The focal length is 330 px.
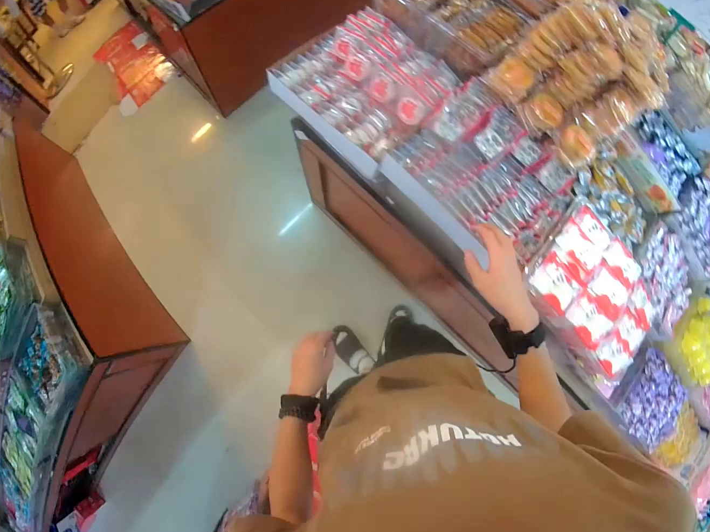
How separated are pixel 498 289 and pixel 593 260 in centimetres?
32.3

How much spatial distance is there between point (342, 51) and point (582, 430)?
831mm

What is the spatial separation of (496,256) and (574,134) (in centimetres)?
31.6

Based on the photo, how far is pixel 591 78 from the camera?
0.409 m

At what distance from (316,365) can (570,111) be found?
0.709 meters

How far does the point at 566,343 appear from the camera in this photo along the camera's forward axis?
670mm

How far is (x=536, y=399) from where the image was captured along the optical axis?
40.5 cm

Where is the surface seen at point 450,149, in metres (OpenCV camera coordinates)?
(0.182, -0.234, 0.609)

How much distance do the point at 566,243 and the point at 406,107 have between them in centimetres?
44.1

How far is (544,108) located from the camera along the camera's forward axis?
0.519 m

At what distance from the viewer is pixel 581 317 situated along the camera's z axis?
1.759ft

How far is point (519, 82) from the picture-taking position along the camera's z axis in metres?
0.505

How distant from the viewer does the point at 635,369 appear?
66.1 centimetres

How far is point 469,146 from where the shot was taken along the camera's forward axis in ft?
2.027

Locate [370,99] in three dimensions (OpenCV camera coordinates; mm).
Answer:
(21, -370, 673)

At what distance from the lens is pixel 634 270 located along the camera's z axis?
55.6 centimetres

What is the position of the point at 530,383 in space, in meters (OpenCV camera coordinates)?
(0.248, 0.172, 0.406)

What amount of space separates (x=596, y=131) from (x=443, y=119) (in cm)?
32.2
